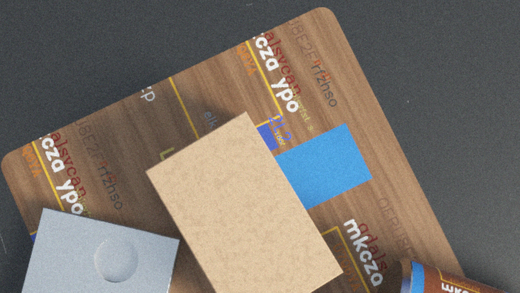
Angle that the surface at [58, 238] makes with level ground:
0 deg
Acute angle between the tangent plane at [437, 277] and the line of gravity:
33 deg
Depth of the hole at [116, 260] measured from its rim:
0.4 cm
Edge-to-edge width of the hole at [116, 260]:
3.1 cm
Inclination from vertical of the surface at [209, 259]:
90 deg
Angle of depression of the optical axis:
85 deg
